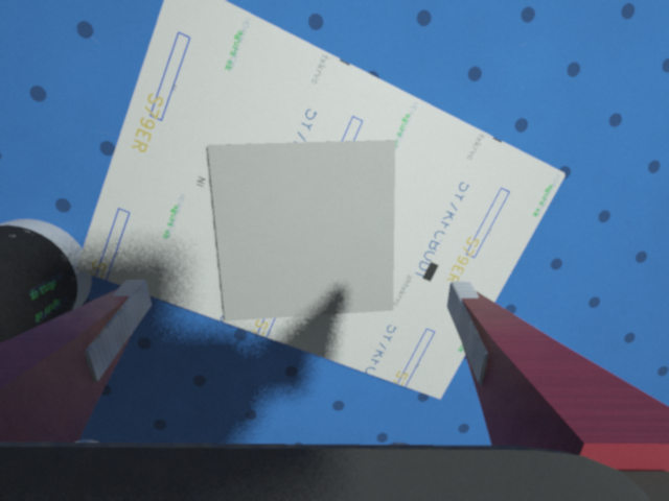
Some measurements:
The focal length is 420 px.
Looking through the camera, the tile at [304, 227] is about 7.4 inches away.
The distance from the camera to the surface at [268, 79] is 6.9 inches.
The distance between the lens and the book at [308, 97] is 7.0 inches.
